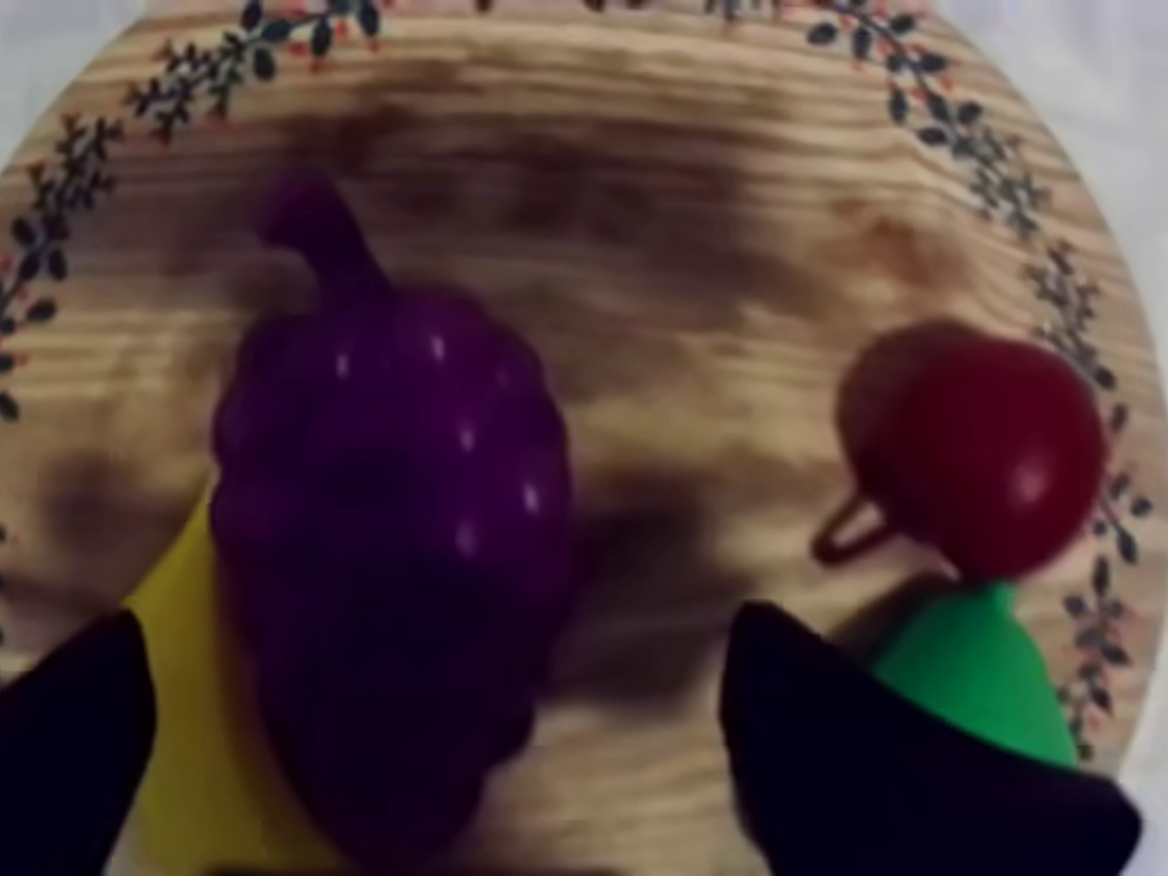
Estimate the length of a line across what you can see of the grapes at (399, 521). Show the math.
Physical size ≈ 6.0 cm
Opposite edges: (210, 521), (570, 521)
Size in the image = 570 − 210 = 360 px
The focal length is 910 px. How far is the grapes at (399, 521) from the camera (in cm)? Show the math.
Depth = focal length × physical size ÷ size in the image = 910 × 6.0 ÷ 360 = 15.2 cm
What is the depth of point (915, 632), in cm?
16.9
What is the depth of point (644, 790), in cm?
18.9
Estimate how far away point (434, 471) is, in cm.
13.7
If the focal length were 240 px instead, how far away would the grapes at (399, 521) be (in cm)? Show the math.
Depth = focal length × physical size ÷ size in the image = 240 × 6.0 ÷ 360 = 4.0 cm
